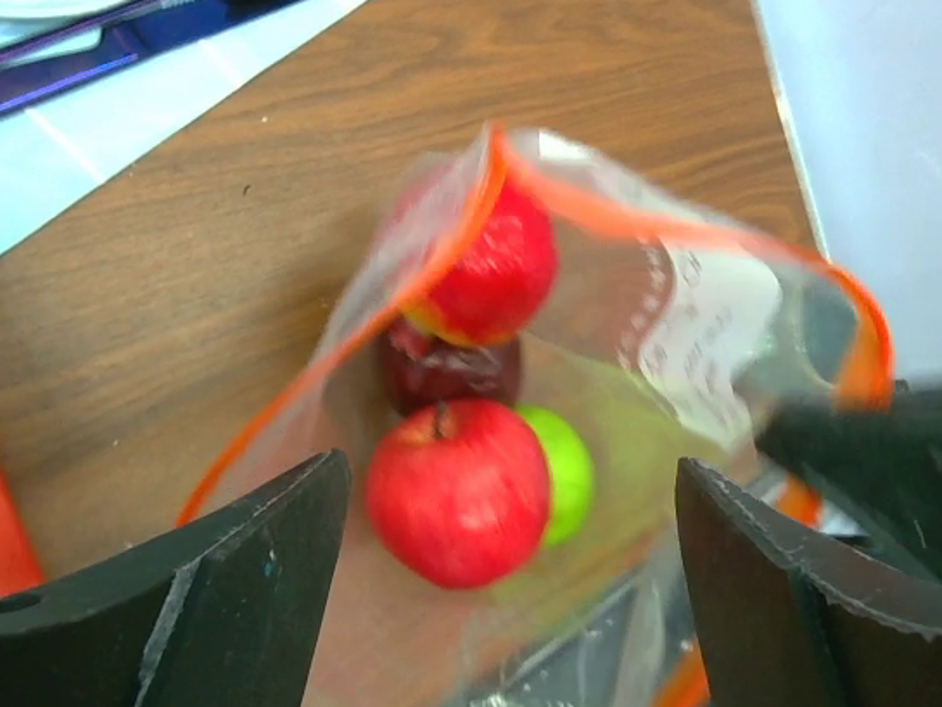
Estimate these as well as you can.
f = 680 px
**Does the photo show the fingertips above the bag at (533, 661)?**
Yes.

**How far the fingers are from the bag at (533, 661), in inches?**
12 inches.

